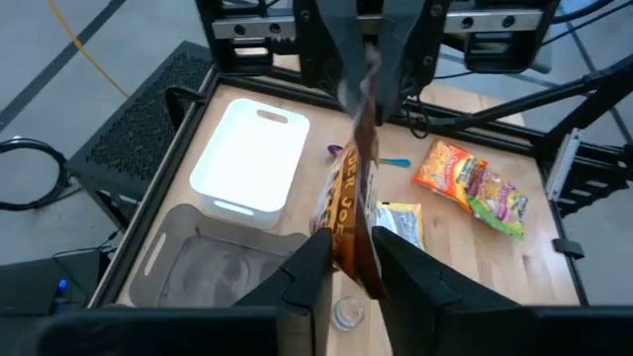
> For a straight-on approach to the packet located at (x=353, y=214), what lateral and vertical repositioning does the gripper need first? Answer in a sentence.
Shift it 0.000 meters right and 0.013 meters up.
